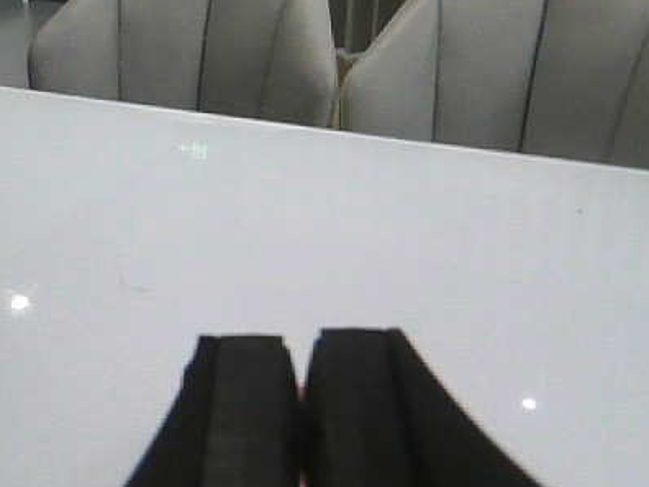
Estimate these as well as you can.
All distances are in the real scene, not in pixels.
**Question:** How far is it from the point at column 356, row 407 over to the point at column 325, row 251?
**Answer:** 55.9 cm.

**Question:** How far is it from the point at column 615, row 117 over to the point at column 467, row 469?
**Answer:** 107.8 cm.

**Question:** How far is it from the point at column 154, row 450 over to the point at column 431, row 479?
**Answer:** 2.9 cm.

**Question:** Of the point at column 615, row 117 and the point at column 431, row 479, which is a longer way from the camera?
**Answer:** The point at column 615, row 117.

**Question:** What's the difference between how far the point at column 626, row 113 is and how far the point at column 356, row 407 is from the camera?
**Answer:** 96.3 cm.

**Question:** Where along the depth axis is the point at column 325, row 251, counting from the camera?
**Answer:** 66.0 cm.

